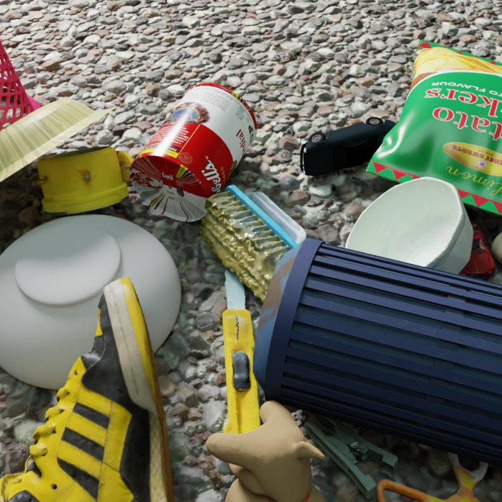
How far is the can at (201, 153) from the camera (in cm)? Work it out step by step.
Edge pixels: (235, 92), (154, 210)
True size across the line of sight ≈ 14.3 cm
Size in pixels = √((235 − 154)² + (210 − 92)²) = 143 px
Focal length ≈ 660 px
Depth = focal length × true size / size in pixels = 660 × 14.3 / 143 = 66.0 cm
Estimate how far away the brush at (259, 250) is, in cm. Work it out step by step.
Edge pixels: (207, 199), (278, 262)
True size across the line of sight ≈ 8.7 cm
Size in pixels = √((278 − 207)² + (262 − 199)²) = 95 px
Depth = focal length × true size / size in pixels = 660 × 8.7 / 95 = 60.4 cm
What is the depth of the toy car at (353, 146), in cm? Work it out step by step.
Edge pixels: (300, 149), (394, 125)
True size across the line of sight ≈ 10.3 cm
Size in pixels = √((394 − 300)² + (149 − 125)²) = 97 px
Depth = focal length × true size / size in pixels = 660 × 10.3 / 97 = 70.1 cm
